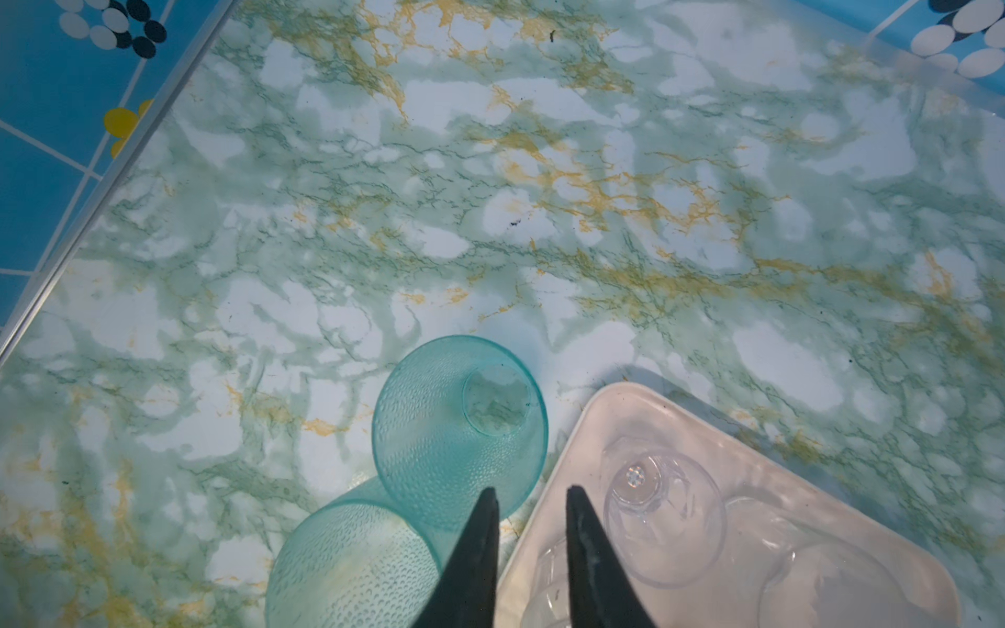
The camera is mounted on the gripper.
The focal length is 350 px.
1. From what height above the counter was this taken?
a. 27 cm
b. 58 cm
a.
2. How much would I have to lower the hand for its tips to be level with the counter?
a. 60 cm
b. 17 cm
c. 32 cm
b.
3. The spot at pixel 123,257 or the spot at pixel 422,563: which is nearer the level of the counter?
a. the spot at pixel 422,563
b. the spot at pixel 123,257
b.
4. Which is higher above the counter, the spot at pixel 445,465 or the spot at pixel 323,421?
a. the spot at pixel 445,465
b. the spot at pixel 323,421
a.
